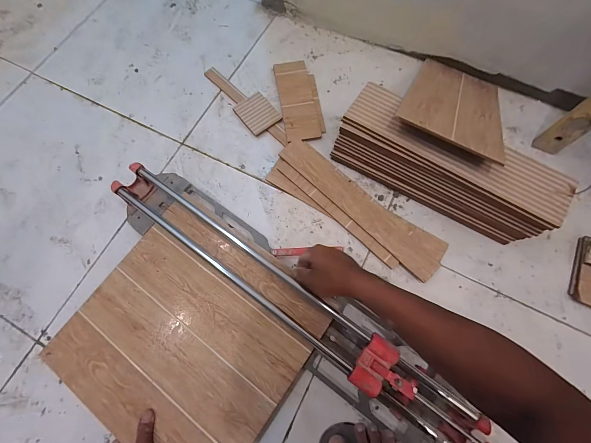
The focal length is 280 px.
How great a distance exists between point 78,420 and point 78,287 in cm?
23.7

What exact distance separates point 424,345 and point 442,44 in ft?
2.386

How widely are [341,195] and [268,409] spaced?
415 millimetres

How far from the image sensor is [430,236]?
578 millimetres

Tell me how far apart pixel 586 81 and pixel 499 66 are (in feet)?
0.554

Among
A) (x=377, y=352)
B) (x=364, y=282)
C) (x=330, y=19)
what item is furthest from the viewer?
(x=330, y=19)

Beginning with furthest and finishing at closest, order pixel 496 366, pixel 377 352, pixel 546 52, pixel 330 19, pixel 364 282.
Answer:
1. pixel 330 19
2. pixel 546 52
3. pixel 377 352
4. pixel 364 282
5. pixel 496 366

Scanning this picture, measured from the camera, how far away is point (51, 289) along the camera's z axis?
556 millimetres

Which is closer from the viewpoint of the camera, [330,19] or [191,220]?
[191,220]

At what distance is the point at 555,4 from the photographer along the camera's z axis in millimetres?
590

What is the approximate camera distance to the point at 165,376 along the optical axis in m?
0.485

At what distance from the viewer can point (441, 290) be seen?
0.564m

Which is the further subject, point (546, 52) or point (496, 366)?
point (546, 52)

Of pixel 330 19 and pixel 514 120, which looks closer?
pixel 514 120

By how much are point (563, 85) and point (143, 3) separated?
113.4 cm

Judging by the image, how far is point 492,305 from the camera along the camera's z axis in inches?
21.75

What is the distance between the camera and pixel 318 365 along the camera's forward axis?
51.9cm

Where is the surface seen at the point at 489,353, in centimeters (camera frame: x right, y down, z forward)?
(19.8, 13.6, 29.7)

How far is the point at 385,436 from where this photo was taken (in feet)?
1.520

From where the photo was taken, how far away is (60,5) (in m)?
0.834

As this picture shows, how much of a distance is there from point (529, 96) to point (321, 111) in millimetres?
496

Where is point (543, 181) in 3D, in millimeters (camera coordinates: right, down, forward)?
(409, -67, 481)

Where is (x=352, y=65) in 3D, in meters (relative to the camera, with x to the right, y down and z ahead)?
(0.147, -0.408, 0.745)
